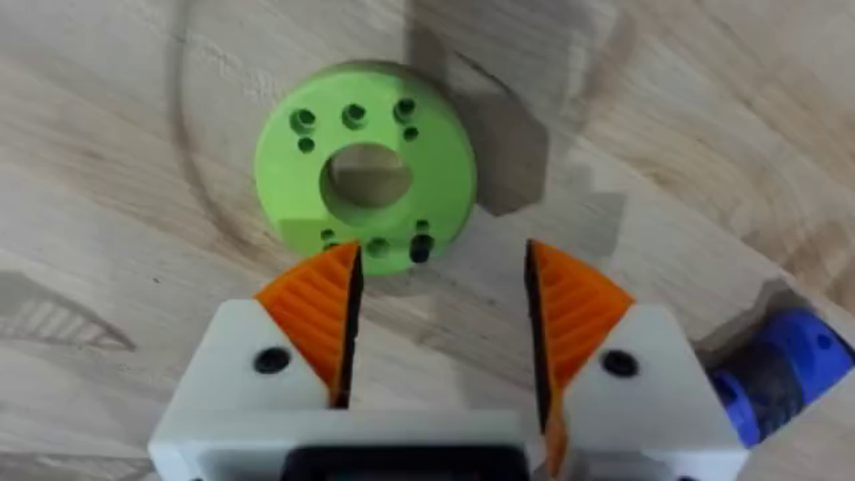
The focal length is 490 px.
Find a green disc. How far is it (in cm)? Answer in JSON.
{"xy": [364, 106], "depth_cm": 17.8}
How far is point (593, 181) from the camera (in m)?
0.22
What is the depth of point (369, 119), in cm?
18.1
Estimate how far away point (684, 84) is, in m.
0.20
